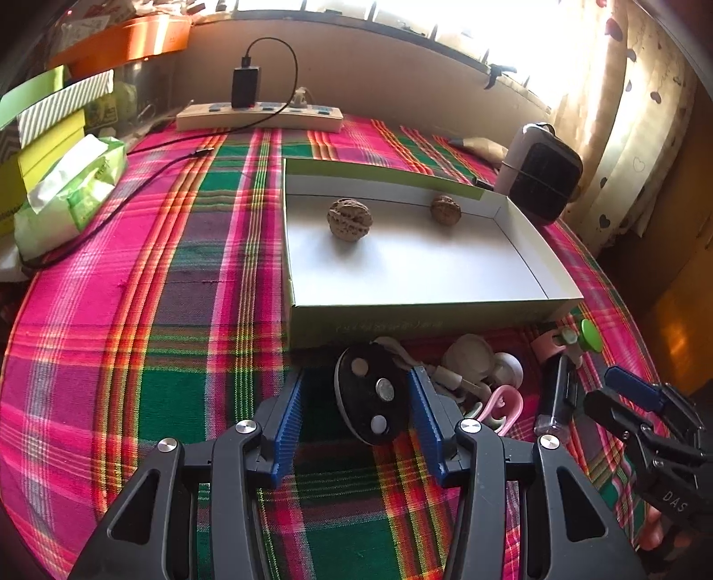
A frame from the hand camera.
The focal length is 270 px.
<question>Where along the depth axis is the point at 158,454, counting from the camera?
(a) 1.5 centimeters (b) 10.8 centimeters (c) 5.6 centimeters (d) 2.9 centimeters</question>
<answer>c</answer>
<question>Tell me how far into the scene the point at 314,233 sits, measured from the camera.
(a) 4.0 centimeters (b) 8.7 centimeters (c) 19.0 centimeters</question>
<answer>c</answer>
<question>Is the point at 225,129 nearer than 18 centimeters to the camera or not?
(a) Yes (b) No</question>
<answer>b</answer>
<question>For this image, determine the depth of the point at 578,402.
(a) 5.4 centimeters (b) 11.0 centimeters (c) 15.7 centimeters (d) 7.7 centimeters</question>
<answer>c</answer>
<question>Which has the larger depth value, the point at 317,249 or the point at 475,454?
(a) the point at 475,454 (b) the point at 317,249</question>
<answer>b</answer>
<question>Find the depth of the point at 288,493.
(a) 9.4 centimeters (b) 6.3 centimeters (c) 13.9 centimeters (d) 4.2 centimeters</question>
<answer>a</answer>
